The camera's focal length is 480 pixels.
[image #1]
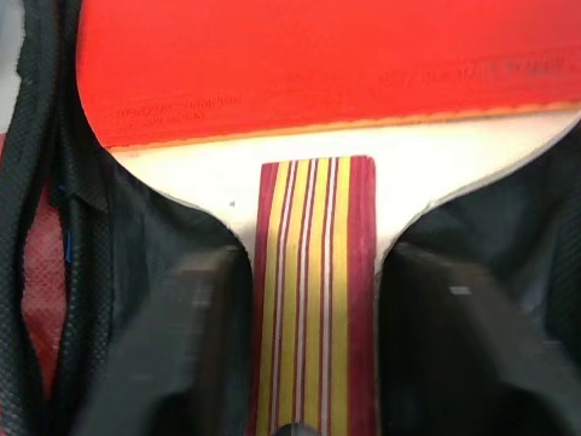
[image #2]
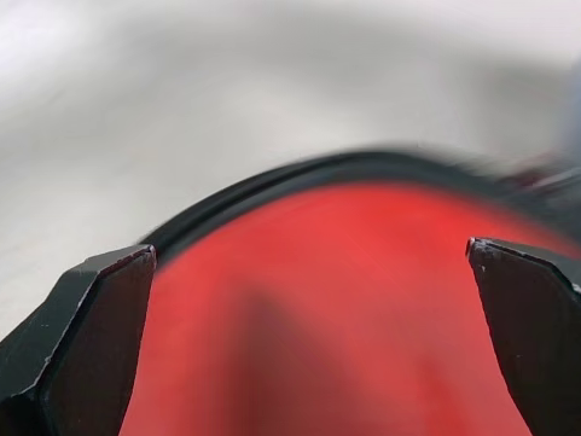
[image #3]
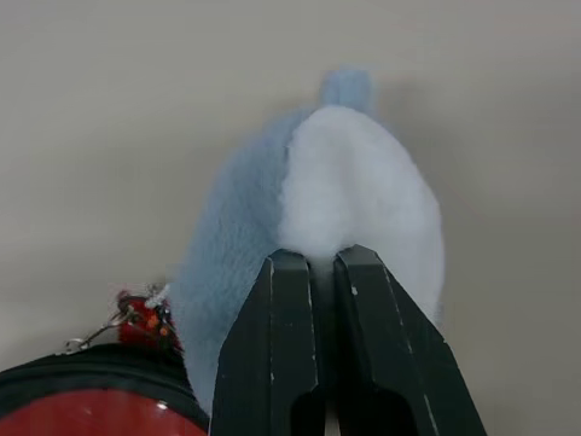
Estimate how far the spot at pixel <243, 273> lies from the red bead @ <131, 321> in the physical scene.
Approximately 8.2 cm
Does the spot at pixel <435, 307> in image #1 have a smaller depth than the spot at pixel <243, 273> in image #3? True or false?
True
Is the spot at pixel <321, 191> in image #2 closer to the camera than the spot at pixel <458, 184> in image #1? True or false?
False
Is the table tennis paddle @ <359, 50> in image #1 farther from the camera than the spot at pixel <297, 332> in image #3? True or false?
True
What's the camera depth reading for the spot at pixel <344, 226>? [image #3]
Approximately 9.5 cm
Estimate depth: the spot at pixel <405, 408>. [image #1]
Approximately 8.0 cm
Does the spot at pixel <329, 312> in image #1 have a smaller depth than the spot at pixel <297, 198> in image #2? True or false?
True
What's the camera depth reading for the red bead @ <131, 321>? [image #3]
Approximately 16.3 cm
